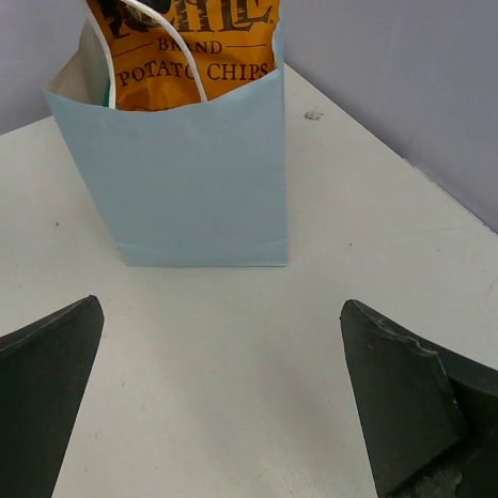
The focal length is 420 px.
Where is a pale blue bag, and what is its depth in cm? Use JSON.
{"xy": [185, 182], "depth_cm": 40.0}
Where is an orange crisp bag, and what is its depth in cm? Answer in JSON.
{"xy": [228, 34], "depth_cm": 35.7}
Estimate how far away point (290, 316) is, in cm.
49.8
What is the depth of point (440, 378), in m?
0.08
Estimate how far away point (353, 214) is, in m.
0.58
